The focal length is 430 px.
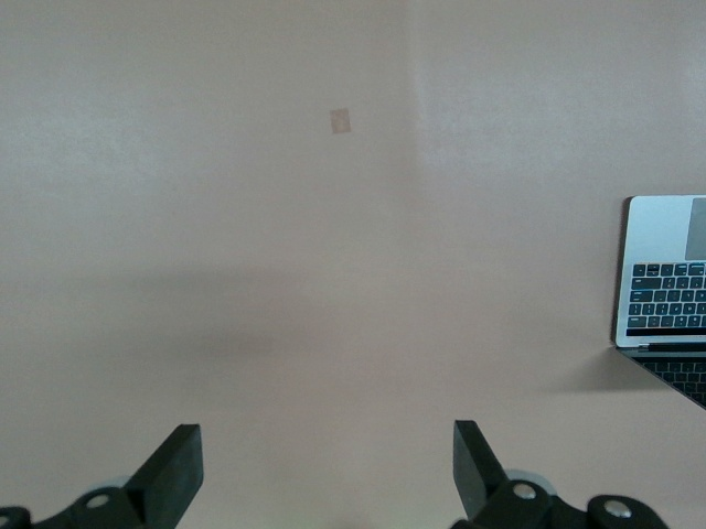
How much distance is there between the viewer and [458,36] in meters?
0.527

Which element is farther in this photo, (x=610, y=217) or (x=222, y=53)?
(x=610, y=217)

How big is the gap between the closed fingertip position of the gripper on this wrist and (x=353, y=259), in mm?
420

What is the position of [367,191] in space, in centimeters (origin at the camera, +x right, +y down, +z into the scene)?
(1.5, -10.2, 56.1)

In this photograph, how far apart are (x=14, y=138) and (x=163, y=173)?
19.4 cm

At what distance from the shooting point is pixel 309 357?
602 millimetres

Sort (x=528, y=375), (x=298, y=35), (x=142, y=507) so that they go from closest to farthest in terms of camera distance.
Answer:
1. (x=142, y=507)
2. (x=298, y=35)
3. (x=528, y=375)

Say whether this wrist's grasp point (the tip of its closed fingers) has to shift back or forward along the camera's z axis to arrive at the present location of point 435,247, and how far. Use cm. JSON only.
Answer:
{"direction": "forward", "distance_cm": 41.0}

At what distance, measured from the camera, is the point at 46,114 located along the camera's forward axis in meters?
0.542

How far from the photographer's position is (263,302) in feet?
1.929

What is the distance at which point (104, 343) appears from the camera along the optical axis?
0.598m

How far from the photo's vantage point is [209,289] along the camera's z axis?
584 millimetres

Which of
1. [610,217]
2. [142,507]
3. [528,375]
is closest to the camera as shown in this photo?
[142,507]

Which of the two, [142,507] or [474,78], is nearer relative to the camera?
[142,507]

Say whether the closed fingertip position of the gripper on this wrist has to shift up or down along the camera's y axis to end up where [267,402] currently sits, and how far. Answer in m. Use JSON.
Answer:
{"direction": "down", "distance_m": 0.130}

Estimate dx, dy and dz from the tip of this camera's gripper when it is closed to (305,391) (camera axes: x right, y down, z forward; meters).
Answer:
(-0.063, 0.113, 0.447)

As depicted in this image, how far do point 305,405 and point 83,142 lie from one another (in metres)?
0.461

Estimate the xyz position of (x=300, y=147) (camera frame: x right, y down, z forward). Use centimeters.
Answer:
(-7.2, -15.8, 55.1)

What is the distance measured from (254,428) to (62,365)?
0.942ft

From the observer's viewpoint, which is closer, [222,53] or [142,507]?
[142,507]

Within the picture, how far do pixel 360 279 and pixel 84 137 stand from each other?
40.3 cm

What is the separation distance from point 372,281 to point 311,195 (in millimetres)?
141

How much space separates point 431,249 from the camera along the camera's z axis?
0.575m

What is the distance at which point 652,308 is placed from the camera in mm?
586

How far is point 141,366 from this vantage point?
60.5 centimetres

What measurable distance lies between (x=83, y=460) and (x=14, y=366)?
169mm

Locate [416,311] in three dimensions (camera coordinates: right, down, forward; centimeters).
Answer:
(8.3, 5.8, 59.1)
